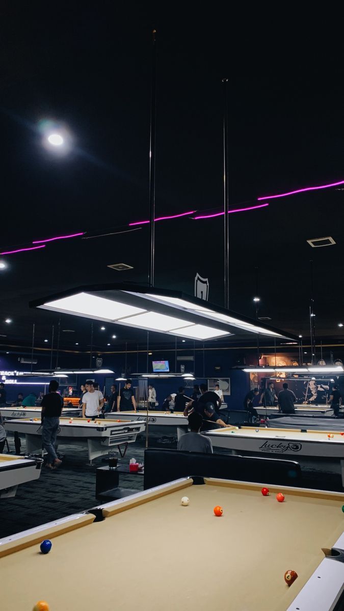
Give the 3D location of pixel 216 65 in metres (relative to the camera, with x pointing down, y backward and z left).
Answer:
(-1.37, -2.43, -0.25)

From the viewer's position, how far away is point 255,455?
22.5 ft

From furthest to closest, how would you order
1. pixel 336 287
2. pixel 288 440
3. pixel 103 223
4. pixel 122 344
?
pixel 122 344 → pixel 336 287 → pixel 288 440 → pixel 103 223

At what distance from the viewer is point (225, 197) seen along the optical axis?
3191mm

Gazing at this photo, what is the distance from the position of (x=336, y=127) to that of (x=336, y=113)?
0.15 meters

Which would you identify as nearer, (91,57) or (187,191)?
(91,57)

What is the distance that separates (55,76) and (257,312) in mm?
7297

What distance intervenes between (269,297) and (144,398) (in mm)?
11972

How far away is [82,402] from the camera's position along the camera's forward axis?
10.1m

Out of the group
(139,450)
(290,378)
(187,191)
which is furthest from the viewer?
(290,378)

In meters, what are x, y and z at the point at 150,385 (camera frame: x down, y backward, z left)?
(3.42, -18.09, 0.93)

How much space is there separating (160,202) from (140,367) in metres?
15.0

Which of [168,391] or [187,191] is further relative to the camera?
[168,391]

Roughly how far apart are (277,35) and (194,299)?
4.75ft

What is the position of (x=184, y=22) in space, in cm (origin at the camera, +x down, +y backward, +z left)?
(-144, -215, -6)

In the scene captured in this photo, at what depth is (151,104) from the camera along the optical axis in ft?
8.38

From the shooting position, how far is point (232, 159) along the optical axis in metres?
3.35

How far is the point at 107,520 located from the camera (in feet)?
7.45

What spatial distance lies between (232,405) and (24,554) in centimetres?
1535

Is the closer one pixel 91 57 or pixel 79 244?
pixel 91 57

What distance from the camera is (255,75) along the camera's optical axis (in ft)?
8.19

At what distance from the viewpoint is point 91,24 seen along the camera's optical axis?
7.03 ft

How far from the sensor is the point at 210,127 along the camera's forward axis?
2.96 m
